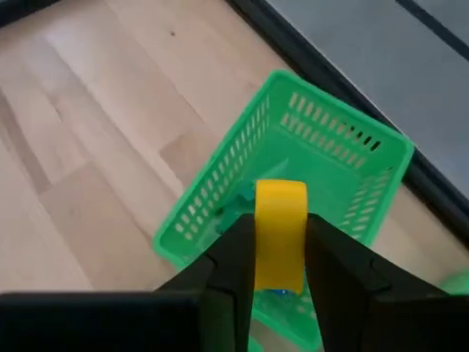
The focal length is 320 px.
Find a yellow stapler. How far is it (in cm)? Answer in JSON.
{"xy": [279, 235], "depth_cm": 10.0}
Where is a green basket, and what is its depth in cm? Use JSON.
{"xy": [332, 147], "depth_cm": 25.7}
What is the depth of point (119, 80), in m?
0.280
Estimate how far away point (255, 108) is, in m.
0.222
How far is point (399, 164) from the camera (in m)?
0.215
